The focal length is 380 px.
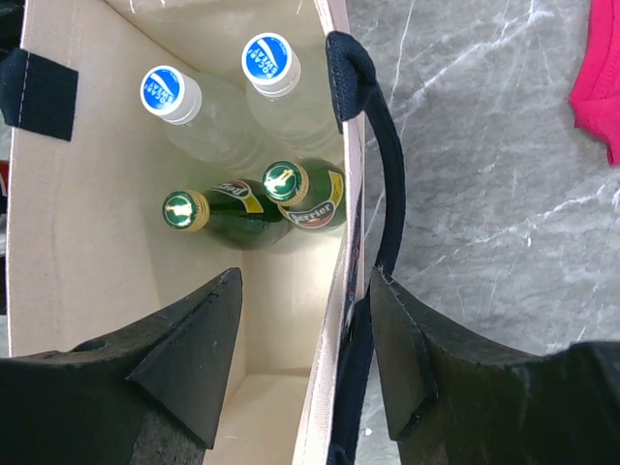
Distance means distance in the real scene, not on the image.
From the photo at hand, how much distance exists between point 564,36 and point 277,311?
0.409 meters

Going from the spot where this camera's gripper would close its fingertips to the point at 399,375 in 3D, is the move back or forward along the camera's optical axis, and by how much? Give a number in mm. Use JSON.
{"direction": "back", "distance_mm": 60}

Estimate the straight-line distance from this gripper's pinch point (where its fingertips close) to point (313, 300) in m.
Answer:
0.278

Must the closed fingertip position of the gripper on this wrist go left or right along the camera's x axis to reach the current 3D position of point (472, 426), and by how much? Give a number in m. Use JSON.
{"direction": "right", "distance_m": 0.028}

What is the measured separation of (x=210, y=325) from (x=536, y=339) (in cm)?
38.5

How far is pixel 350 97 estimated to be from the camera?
15.5 centimetres

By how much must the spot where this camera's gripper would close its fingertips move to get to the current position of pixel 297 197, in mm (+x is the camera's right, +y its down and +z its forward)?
(-7, -39, 88)

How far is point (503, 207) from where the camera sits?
0.387 meters

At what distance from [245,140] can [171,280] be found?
0.415 ft

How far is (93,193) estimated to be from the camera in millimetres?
231

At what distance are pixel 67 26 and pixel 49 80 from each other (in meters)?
0.032

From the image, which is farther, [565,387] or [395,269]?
[395,269]

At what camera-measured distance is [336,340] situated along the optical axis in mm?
164

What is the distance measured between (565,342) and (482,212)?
6.03 inches

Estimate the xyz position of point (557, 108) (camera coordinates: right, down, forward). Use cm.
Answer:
(24.0, -12.2, 37.7)

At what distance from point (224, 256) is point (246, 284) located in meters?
0.054

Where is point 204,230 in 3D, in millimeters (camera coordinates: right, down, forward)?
(-82, 0, 279)

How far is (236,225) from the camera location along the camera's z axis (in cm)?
30.2

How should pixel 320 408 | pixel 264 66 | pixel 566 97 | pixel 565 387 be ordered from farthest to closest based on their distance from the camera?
pixel 566 97 > pixel 264 66 > pixel 320 408 > pixel 565 387

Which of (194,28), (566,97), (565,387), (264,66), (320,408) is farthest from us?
(566,97)

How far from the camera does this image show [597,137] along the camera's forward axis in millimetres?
363

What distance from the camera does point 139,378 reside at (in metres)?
0.065

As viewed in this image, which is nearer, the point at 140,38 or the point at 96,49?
the point at 96,49

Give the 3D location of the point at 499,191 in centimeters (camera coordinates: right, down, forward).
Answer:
(18.6, -4.0, 38.7)

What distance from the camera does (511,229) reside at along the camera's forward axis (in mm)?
386

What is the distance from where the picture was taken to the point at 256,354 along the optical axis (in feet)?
1.393

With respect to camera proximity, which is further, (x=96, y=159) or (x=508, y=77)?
(x=508, y=77)
